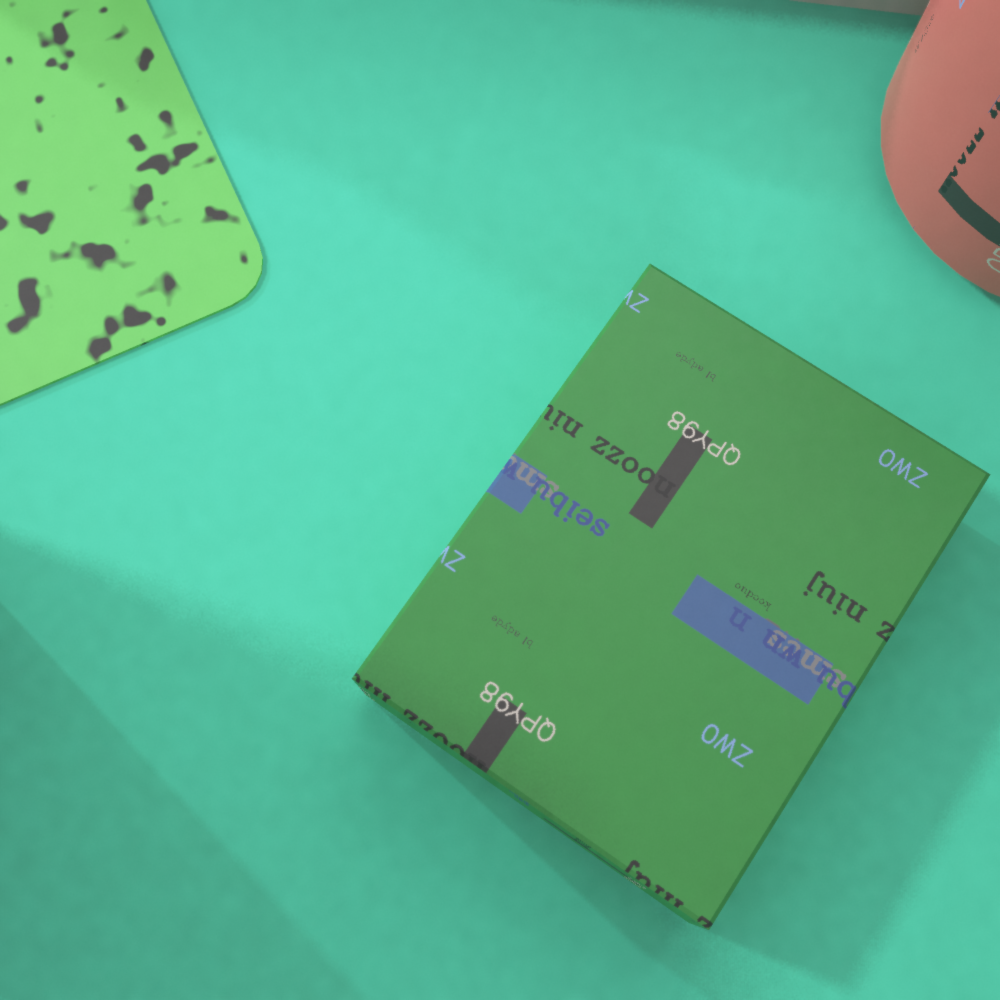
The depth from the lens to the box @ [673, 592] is 22.5 centimetres.
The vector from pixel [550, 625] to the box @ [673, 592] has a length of 2.2 centimetres.
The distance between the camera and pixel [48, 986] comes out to 23.3 centimetres.
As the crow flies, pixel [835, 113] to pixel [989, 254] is 5.0 centimetres.
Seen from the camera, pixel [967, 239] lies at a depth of 25.1 centimetres.
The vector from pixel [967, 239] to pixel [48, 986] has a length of 21.7 centimetres.
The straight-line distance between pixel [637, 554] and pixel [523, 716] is 3.4 centimetres.
